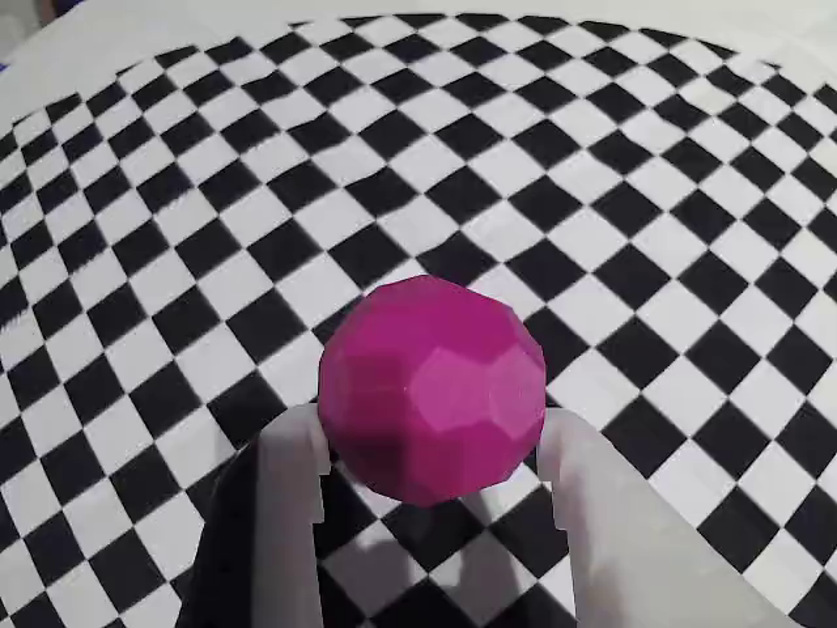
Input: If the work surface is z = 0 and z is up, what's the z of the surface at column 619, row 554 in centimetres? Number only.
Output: 10.4
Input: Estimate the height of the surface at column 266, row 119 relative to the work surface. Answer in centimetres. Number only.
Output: 0.0
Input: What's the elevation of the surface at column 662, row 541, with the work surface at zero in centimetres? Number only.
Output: 10.5
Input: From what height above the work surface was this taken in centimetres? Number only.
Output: 18.5
